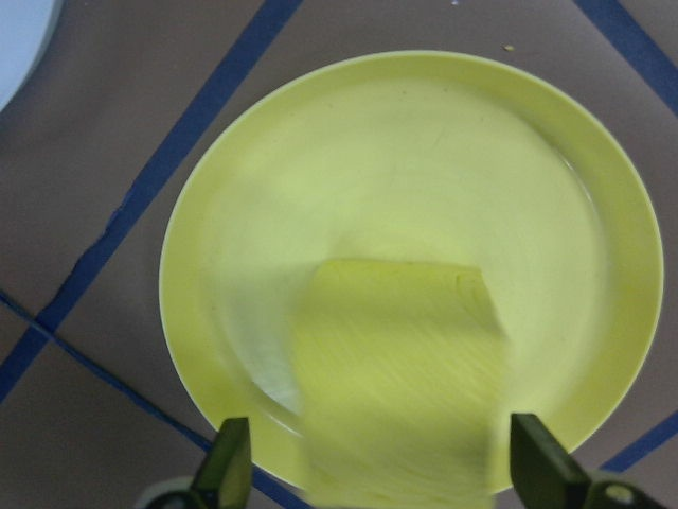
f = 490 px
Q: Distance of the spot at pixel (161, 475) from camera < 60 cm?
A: Yep.
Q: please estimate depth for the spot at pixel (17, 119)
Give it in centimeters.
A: The depth is 18.8 cm.
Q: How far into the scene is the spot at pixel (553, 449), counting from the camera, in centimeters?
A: It's 12.5 cm away.
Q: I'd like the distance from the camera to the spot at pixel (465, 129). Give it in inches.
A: Looks like 7.2 in.
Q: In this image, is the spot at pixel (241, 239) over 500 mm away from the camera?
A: Nope.
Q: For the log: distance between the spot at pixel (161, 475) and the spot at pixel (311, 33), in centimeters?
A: It's about 21.5 cm.
